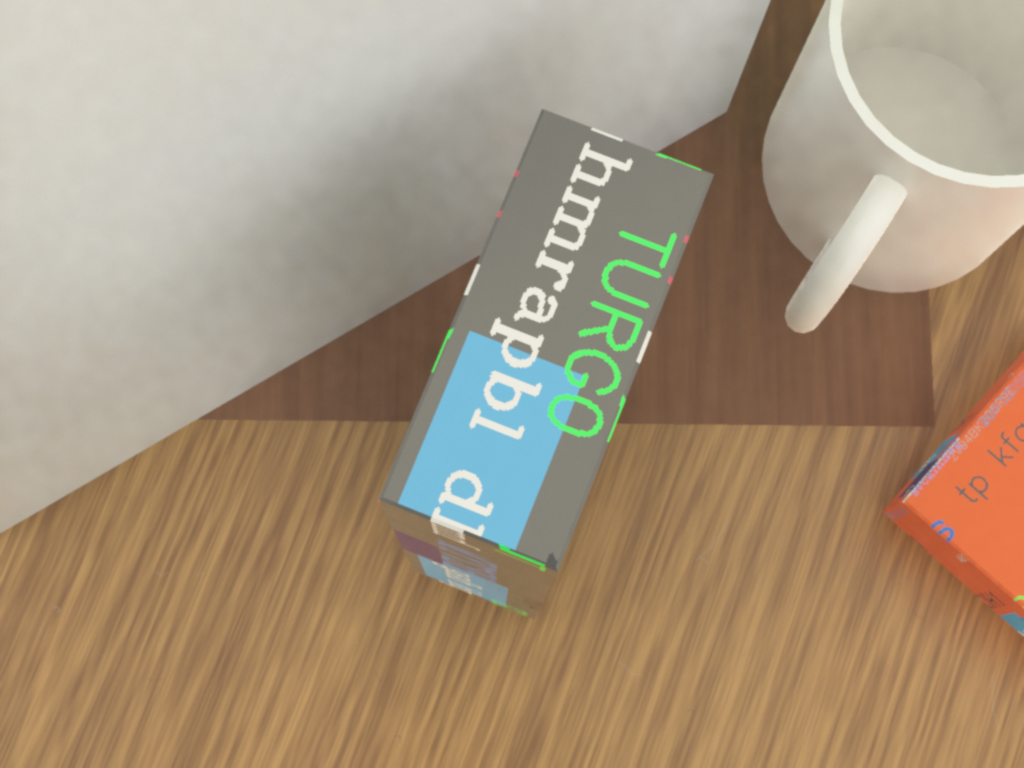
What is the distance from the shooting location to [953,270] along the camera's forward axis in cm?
50.0

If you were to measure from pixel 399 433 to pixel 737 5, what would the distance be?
166 mm

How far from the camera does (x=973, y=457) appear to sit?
48.3cm

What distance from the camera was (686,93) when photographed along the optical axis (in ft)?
1.590

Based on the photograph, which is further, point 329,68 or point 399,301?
point 399,301

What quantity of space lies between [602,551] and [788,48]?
0.174 meters

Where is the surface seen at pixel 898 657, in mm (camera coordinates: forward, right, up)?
(498, 116, -82)

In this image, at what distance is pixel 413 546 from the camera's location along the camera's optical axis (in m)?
0.411

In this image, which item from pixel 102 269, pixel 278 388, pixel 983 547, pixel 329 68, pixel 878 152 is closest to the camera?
pixel 329 68

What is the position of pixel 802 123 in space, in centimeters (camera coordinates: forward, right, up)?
(46.5, 8.2, 7.3)

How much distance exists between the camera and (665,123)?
502mm

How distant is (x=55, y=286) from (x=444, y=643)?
19.4cm

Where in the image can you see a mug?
(928, 104)

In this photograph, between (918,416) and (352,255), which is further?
(918,416)

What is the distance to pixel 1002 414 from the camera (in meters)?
0.486

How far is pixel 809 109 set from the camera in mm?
454

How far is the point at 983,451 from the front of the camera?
48.3 centimetres

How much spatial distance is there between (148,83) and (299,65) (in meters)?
0.037
